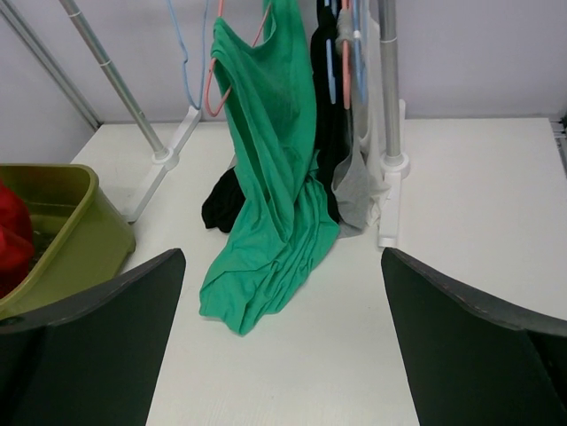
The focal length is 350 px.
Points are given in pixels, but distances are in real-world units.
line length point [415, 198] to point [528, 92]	12.7 inches
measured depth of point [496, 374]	2.8 inches
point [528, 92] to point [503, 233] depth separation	5.0 inches
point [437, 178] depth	24.5 inches
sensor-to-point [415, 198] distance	23.9 inches
